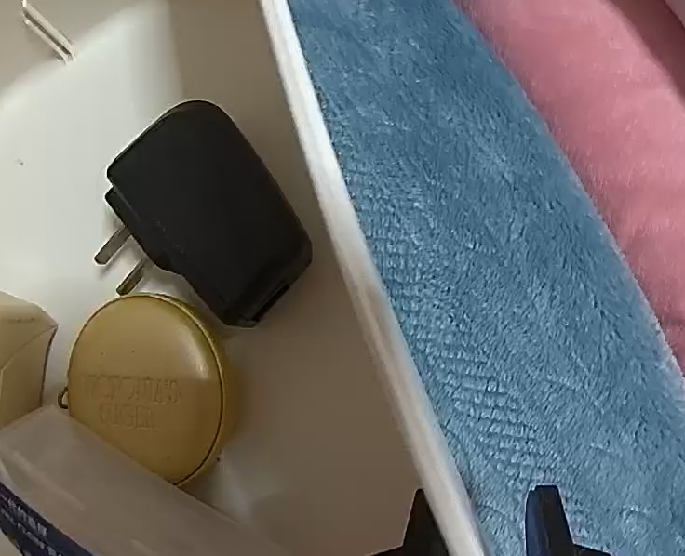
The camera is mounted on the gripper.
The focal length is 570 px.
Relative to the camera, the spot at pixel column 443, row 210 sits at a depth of 155mm.
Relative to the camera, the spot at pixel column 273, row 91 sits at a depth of 168mm.
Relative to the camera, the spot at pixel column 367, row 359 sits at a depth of 153mm.
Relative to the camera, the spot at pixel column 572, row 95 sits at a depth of 295mm.
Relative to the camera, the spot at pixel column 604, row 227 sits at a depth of 154mm.
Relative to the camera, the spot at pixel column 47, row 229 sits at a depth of 177mm.
